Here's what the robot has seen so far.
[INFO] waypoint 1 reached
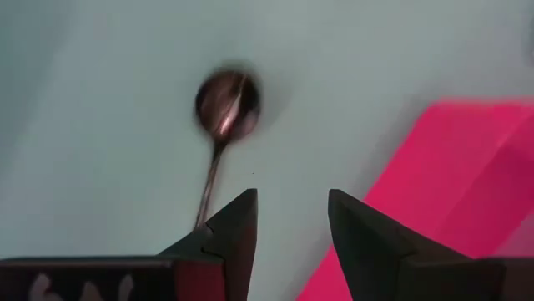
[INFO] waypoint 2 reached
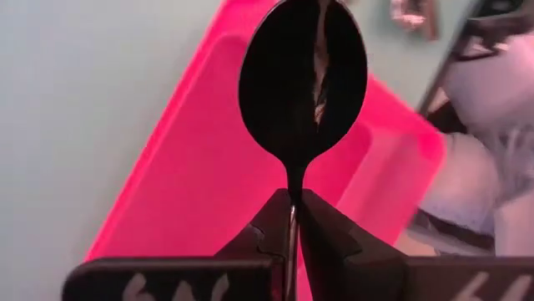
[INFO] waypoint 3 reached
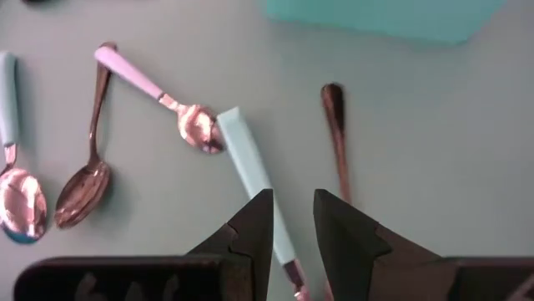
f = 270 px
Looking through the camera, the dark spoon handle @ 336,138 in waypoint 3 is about eighteen centimetres away.
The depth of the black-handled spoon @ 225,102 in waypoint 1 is fifteen centimetres.
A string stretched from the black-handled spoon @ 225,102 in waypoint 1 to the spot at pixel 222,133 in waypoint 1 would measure two centimetres.
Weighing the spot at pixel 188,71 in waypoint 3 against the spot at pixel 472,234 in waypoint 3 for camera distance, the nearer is the spot at pixel 472,234 in waypoint 3.
